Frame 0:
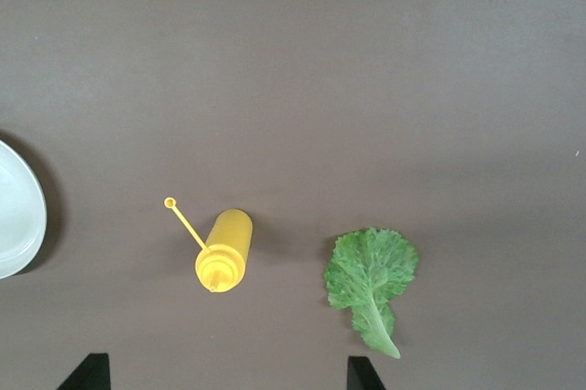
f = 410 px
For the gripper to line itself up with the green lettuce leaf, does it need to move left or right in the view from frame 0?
right
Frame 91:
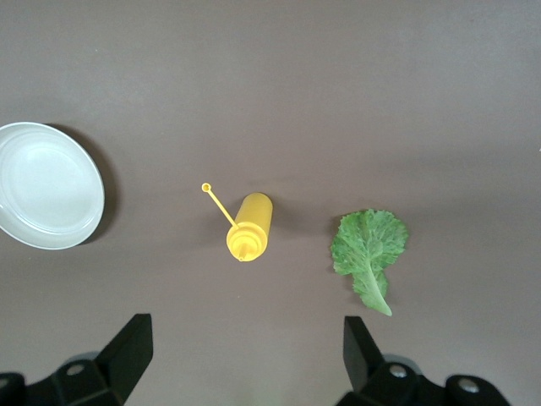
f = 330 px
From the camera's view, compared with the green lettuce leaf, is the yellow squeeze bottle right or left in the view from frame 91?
left
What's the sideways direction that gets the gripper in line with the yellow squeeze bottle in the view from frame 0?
left
